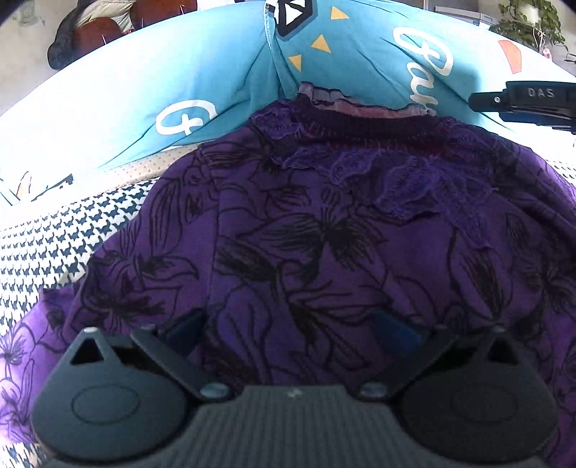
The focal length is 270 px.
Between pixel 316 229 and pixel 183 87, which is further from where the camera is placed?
pixel 183 87

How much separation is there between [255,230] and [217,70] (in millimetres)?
202

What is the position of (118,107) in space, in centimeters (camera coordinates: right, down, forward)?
(-21.0, -17.0, 23.9)

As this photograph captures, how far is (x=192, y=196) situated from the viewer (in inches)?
7.48

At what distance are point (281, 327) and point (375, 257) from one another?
0.228 feet

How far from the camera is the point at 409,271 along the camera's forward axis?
15.1 cm

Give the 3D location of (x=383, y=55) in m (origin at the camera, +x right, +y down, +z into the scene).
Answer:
(0.099, -0.215, 0.231)

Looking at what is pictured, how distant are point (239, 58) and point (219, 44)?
31 millimetres

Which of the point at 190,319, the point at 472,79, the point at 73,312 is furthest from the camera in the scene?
the point at 472,79

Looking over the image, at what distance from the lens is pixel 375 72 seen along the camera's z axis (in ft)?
0.80

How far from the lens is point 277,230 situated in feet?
0.54

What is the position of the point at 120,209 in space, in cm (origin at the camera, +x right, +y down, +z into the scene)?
(-17.6, -4.0, 23.0)

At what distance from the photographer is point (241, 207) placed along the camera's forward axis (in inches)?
6.99

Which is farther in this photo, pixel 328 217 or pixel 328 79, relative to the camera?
pixel 328 79

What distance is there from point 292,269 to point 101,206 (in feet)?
0.77

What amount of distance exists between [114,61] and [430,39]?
0.38 metres

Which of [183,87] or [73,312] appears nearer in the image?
[73,312]

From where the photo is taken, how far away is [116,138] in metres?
0.26

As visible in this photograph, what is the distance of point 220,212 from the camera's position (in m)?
0.18

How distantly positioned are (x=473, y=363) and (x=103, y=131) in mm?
393

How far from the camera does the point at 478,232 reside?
0.14 metres

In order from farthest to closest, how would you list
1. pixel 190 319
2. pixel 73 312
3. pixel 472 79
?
1. pixel 472 79
2. pixel 73 312
3. pixel 190 319

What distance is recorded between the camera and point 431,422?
46mm
